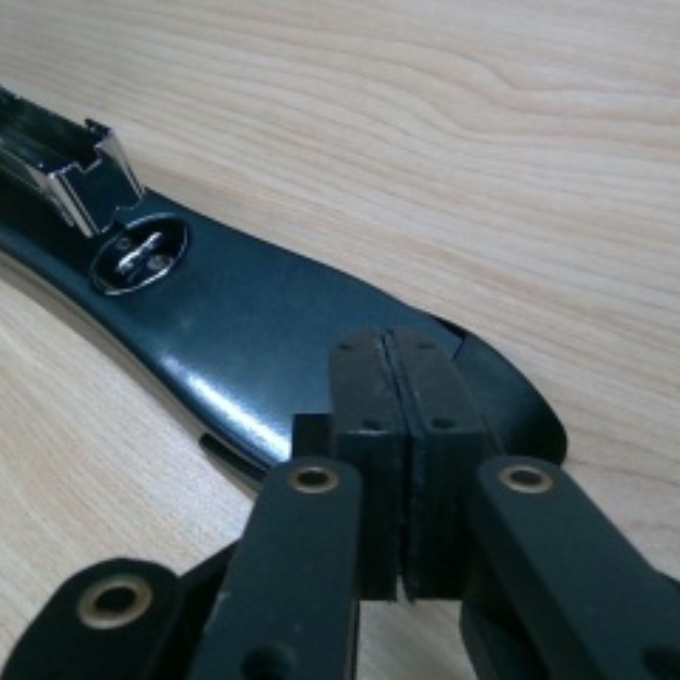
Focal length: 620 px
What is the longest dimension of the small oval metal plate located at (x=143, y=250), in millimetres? 26 mm, roughly.
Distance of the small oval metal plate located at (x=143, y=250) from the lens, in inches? Close to 6.2 in.
